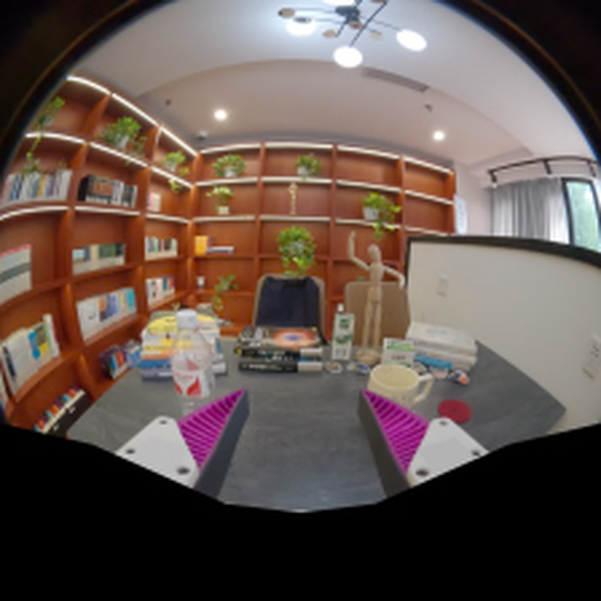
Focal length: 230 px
Question: pixel column 285, row 132 vs the grey table located at column 296, row 435, which is further away
Answer: Pixel column 285, row 132

Question: Is the separation between pixel column 256, row 135 and the camera under 1 m? (yes/no)
Answer: No

Question: Compute the depth of pixel column 334, row 173 in camera coordinates.
Answer: 2.28 m

Question: Is pixel column 173, row 299 nearer than 4.9 m to the camera or not? (yes/no)
Answer: Yes

